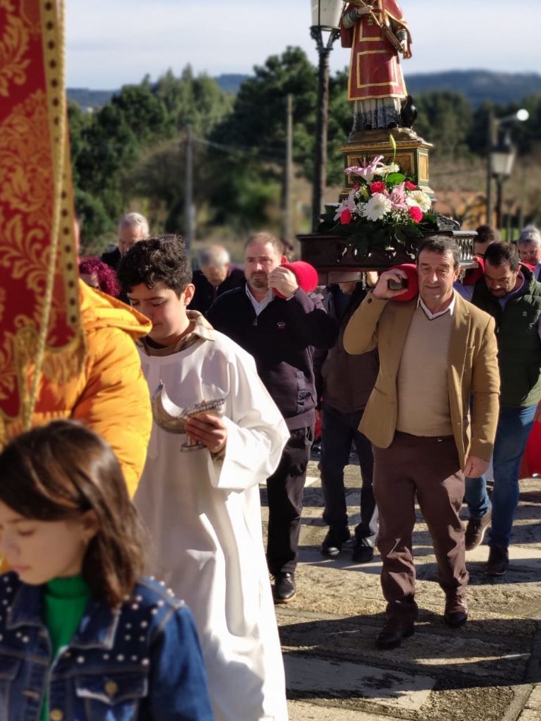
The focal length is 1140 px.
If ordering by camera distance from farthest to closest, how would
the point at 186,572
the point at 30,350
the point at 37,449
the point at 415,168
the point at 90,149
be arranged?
the point at 90,149 > the point at 415,168 > the point at 186,572 > the point at 30,350 > the point at 37,449

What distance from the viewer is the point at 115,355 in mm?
2885

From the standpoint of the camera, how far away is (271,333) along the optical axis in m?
6.12

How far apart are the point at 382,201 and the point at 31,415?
475cm

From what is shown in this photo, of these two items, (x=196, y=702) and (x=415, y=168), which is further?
(x=415, y=168)

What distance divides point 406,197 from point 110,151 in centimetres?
3122

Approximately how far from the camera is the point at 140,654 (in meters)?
1.94

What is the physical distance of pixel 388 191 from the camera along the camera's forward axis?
280 inches

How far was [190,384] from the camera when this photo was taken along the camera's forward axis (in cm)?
376

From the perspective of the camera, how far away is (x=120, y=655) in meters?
1.94

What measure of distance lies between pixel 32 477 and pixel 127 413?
2.99 ft

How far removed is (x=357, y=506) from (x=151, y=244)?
491cm

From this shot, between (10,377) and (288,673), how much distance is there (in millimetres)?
3027

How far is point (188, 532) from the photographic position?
367 centimetres

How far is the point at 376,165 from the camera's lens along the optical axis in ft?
24.1

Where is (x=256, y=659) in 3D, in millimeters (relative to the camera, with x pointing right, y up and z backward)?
(-44, -941, -3617)

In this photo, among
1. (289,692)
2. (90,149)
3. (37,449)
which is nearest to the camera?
(37,449)

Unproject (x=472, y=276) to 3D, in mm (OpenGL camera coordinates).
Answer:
(1249, 519, -7065)

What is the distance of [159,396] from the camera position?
369 cm

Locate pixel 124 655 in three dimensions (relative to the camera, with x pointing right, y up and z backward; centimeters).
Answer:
(-25, -50, -194)

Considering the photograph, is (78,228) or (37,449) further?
(78,228)

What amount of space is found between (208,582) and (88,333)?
109 centimetres

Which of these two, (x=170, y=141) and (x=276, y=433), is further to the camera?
(x=170, y=141)
